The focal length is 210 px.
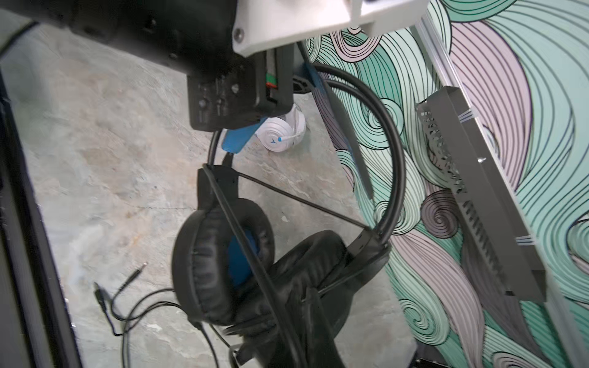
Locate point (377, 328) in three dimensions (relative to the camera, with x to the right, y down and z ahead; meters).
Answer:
(0.226, 0.420, 0.631)

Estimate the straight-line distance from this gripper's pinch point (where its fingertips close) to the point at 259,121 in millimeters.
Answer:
94

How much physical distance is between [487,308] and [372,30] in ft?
2.47

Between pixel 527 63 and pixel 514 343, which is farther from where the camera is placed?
pixel 514 343

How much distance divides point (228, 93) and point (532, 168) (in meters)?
0.61

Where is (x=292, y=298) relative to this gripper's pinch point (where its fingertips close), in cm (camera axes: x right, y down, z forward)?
(-0.4, 0.3, 0.7)

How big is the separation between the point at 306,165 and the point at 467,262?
51.4cm

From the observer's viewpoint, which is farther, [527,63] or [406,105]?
[406,105]

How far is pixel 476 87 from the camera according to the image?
0.47 m

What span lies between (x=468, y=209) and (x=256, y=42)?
18.61 inches

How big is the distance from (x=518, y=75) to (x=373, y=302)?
644 mm

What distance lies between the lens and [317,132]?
748 millimetres

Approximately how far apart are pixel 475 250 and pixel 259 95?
0.68 metres

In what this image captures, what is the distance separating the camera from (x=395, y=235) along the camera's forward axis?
2.301ft

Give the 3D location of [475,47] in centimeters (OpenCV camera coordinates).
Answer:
(38.3, -27.8, 46.1)

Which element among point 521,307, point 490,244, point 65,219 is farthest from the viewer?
point 521,307

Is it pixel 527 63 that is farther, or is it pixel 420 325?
pixel 420 325

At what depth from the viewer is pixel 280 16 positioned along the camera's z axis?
0.09 m

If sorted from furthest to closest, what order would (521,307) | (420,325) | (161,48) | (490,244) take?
1. (420,325)
2. (521,307)
3. (490,244)
4. (161,48)

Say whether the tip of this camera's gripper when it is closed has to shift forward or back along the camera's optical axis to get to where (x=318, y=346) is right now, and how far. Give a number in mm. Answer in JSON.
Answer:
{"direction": "back", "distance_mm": 32}

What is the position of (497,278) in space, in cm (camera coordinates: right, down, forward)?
(38.1, 18.0, 40.6)

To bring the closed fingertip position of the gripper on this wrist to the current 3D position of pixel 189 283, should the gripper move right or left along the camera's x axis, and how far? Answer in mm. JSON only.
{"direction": "left", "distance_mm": 88}

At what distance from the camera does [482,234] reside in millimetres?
397

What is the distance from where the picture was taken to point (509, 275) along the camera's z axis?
37.9 centimetres

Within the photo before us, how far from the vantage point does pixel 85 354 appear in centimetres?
30.0

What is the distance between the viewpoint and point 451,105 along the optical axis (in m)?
0.39

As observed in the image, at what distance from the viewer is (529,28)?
399 mm
